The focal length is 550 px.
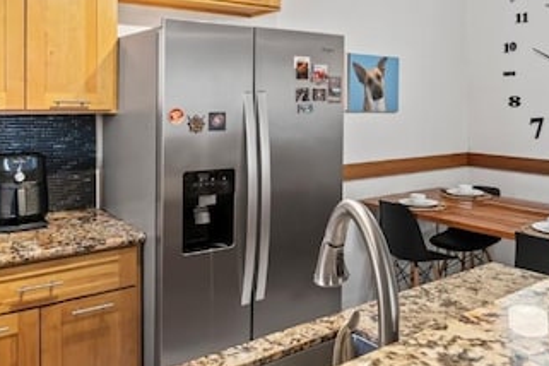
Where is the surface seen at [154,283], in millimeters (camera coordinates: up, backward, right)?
(-404, -2350, -491)

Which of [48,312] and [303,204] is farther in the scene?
[303,204]

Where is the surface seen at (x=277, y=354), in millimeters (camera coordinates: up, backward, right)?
(-350, -1182, 9)

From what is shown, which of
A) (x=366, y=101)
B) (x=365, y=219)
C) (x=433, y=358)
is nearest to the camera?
(x=433, y=358)

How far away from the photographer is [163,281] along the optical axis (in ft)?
7.62

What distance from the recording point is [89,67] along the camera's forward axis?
96.2 inches

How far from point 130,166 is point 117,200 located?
248 mm

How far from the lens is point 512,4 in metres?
4.06

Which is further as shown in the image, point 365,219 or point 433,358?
point 365,219

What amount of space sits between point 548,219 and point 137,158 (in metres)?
2.23

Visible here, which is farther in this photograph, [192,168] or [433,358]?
[192,168]

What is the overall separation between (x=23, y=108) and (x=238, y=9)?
4.03ft

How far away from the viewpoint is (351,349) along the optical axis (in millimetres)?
1290

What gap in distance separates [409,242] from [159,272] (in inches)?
64.4

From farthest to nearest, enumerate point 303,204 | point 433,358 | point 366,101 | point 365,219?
1. point 366,101
2. point 303,204
3. point 365,219
4. point 433,358

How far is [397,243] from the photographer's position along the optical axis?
11.1ft

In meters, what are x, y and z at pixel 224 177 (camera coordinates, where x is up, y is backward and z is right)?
(0.03, -2.45, -0.22)

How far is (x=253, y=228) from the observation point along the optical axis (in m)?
2.51

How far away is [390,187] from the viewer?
402 centimetres

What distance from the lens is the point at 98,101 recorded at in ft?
8.15

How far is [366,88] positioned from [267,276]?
174cm

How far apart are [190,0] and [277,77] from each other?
624 mm

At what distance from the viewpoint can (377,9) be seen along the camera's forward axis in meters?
3.79
